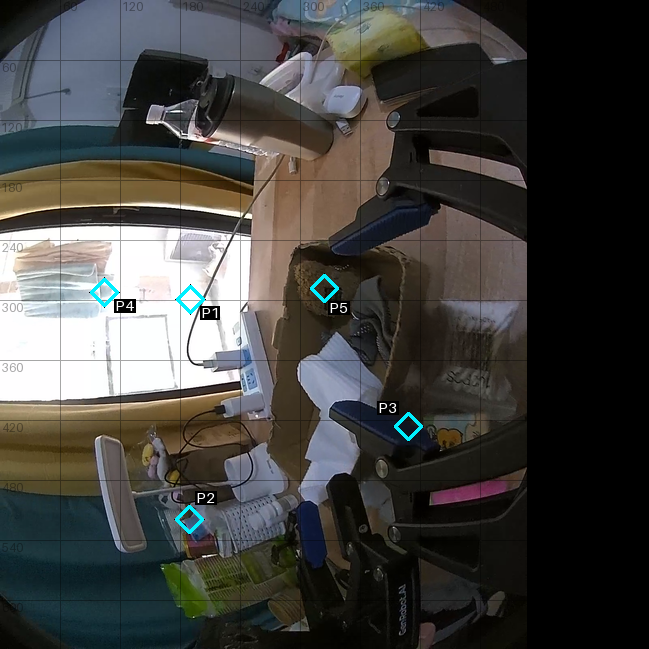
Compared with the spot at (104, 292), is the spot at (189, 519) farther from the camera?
no

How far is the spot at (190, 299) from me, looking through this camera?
approximately 208.8 cm

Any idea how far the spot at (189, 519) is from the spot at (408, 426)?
approximately 45.4 cm

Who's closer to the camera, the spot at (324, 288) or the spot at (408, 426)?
the spot at (408, 426)

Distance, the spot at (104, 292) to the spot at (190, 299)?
approximately 80.3 cm

